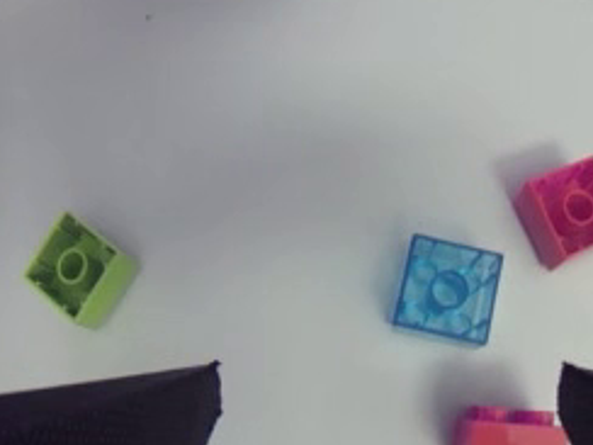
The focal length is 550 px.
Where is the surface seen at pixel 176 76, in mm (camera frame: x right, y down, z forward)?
(-55, -65, 239)

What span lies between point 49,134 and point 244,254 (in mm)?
114

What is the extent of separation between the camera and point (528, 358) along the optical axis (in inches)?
7.28

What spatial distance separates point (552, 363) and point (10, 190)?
242 mm

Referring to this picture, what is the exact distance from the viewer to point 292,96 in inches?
9.01

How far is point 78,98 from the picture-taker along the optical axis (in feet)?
0.80

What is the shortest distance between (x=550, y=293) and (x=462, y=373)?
46 millimetres

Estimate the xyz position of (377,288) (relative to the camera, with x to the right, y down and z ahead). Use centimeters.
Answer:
(3.0, 2.4, 20.0)

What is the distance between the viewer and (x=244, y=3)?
9.77 inches

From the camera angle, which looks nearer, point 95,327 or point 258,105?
point 95,327

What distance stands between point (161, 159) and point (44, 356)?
0.10 meters

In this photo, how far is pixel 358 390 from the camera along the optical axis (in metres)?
0.19

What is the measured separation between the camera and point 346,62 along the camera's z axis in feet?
0.76

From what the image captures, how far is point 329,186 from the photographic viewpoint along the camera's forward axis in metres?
0.21

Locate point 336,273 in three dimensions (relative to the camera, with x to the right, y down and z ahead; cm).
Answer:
(1.5, 1.9, 20.3)

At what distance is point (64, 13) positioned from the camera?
263 mm

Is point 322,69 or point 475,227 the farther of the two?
point 322,69

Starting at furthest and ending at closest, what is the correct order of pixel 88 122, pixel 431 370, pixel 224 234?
pixel 88 122
pixel 224 234
pixel 431 370

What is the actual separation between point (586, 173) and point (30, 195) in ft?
0.76

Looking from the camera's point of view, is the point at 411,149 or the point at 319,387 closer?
the point at 319,387

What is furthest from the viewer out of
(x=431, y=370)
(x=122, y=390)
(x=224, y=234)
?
(x=224, y=234)

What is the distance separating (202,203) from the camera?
21.8 centimetres

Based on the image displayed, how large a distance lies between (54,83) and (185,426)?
0.695 feet
